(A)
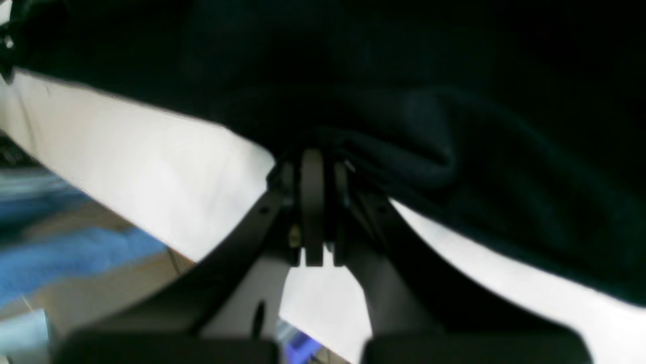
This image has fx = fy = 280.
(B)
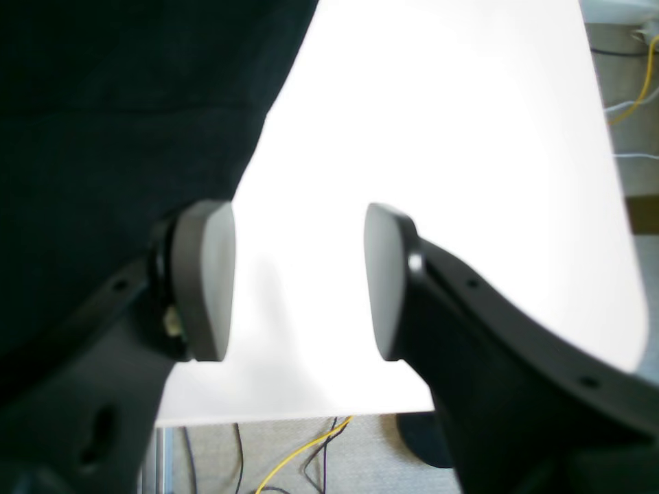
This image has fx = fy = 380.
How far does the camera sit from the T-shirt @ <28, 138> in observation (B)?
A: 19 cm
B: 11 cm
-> A
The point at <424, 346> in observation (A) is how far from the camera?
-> 4 cm.
